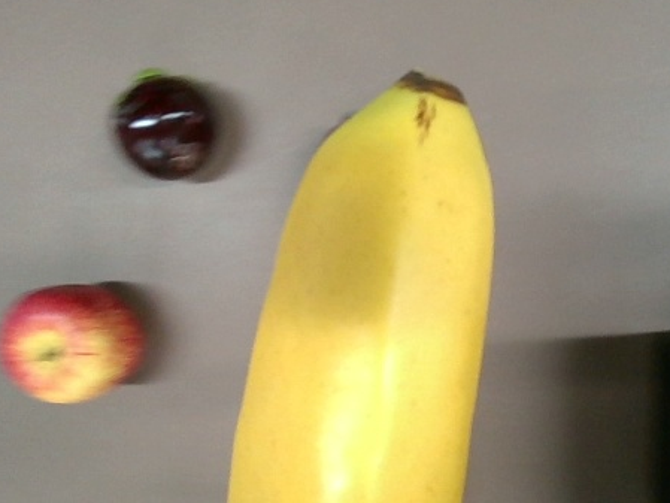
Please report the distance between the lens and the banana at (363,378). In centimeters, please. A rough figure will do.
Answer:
Approximately 9 centimeters
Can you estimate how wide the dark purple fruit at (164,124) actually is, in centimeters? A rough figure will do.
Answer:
Approximately 6 centimeters
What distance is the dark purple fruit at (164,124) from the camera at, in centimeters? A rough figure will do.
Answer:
Approximately 32 centimeters
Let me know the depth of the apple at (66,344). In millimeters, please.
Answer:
Approximately 332 millimeters
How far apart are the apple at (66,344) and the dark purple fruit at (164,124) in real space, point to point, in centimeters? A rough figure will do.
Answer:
Approximately 14 centimeters
